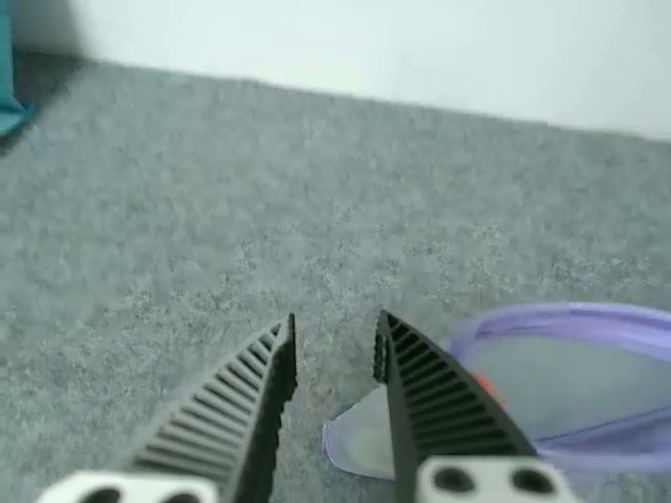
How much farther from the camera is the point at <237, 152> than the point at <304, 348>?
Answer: Roughly 2.6 in
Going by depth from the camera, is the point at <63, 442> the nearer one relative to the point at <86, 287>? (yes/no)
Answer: Yes
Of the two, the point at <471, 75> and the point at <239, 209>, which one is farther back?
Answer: The point at <471, 75>
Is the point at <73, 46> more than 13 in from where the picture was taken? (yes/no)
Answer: Yes
